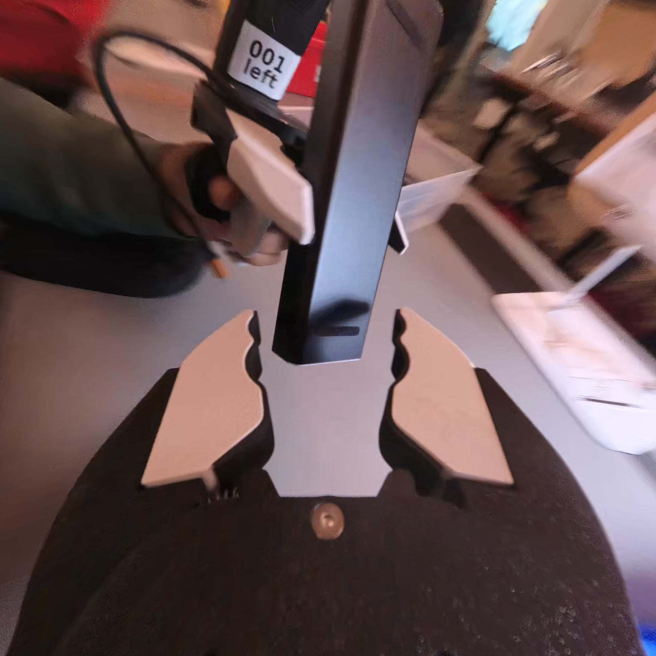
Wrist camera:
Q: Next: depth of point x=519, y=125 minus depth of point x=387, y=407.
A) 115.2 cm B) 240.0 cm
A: B) 240.0 cm
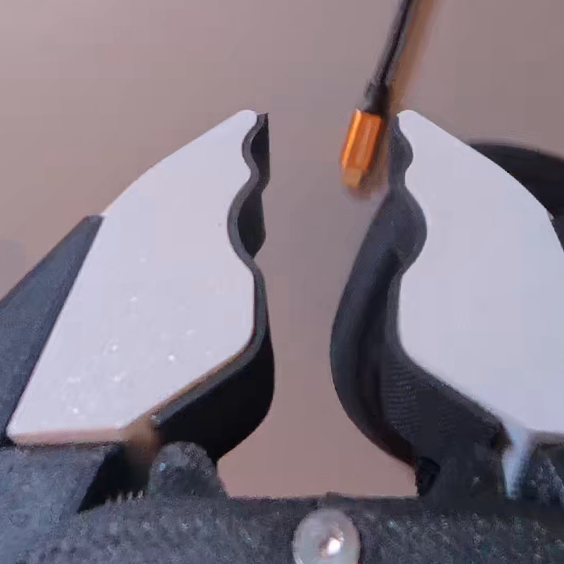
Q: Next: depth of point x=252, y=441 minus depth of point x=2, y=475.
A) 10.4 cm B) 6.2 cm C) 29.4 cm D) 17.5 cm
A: D) 17.5 cm
